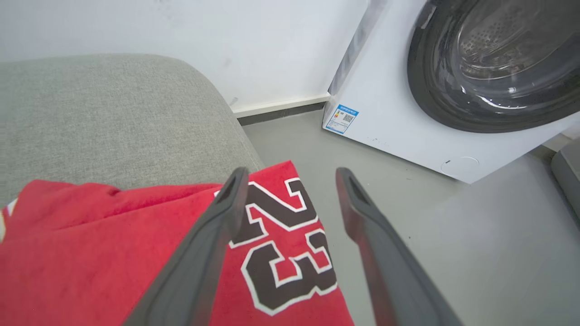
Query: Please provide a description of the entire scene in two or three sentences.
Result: A red piece of fabric bearing the number 23 in black with white outlines lies beside a grey upholstered surface, with two dark gripper fingers in front of it. Beyond a grey floor, a white front-loading washing machine with a dark round door stands near a white wall.
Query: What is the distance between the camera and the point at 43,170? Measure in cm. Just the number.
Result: 15.4
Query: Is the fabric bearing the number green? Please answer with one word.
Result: No
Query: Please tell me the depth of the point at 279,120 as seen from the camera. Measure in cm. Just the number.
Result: 80.7
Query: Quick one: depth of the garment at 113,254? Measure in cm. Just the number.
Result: 12.4
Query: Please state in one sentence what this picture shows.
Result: The picture shows a robotic gripper positioned over a red numbered fabric item, with a grey upholstered surface and a white washing machine nearby.
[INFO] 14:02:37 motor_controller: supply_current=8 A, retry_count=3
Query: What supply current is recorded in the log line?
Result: The recorded supply current is 8 A.
